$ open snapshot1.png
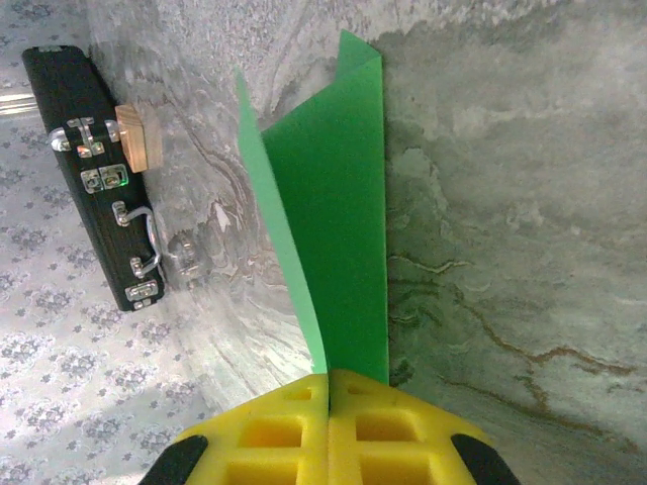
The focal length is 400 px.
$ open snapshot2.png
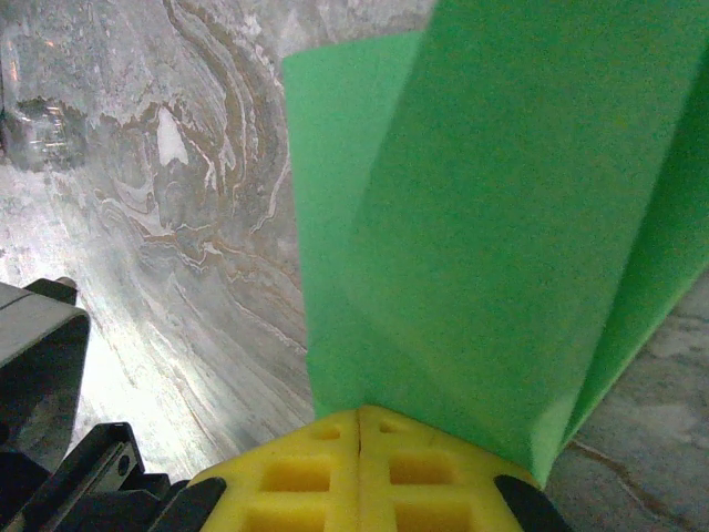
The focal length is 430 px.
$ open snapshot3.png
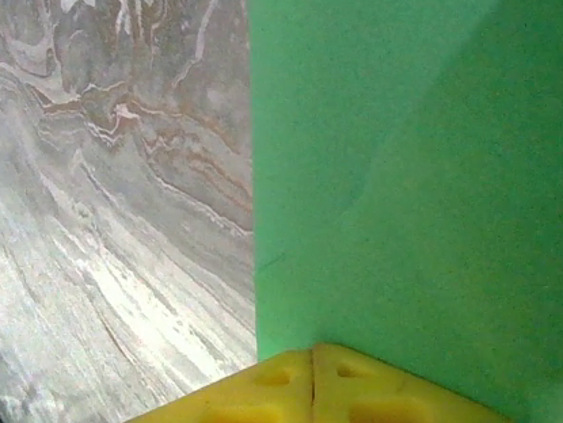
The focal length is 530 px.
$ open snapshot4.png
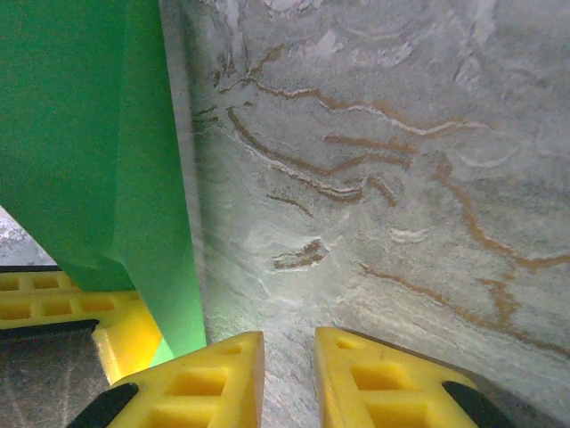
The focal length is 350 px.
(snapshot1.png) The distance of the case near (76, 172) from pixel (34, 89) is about 4 inches.
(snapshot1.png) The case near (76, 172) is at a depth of 15 inches.
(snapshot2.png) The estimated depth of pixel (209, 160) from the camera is 5 inches.
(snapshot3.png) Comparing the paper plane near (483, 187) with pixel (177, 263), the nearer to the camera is the paper plane near (483, 187).
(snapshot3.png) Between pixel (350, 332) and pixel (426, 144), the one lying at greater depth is pixel (350, 332).
